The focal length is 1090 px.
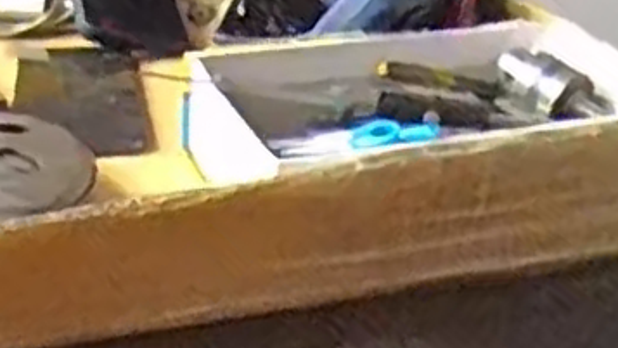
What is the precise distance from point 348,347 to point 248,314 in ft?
0.18

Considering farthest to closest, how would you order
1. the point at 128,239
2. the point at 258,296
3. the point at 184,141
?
the point at 184,141 > the point at 258,296 > the point at 128,239

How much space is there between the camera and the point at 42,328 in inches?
16.81

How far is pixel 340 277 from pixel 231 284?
5.0 cm

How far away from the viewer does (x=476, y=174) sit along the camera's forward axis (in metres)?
0.47

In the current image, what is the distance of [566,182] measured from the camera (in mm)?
492

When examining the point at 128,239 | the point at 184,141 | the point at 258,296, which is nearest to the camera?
the point at 128,239

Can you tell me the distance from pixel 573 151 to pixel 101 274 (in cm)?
20.8

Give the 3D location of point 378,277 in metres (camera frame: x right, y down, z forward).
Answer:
(0.029, 0.045, 0.484)

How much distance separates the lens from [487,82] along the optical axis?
60.7cm

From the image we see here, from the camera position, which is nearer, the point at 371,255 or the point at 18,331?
the point at 18,331

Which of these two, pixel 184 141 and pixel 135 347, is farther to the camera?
pixel 184 141

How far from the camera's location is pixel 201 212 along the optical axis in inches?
16.96

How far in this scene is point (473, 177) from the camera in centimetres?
47.3

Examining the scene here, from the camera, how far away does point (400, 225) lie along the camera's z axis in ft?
1.56

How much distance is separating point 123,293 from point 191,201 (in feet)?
0.15

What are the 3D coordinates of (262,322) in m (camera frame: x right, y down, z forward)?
(-0.020, 0.064, 0.474)

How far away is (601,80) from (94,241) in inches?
11.88

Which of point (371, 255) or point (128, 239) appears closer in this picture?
point (128, 239)

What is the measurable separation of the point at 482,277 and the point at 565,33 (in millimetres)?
166

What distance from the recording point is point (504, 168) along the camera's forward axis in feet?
1.57

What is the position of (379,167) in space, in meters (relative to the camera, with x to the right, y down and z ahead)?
(0.028, -0.003, 0.459)

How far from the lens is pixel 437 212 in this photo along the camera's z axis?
478 mm
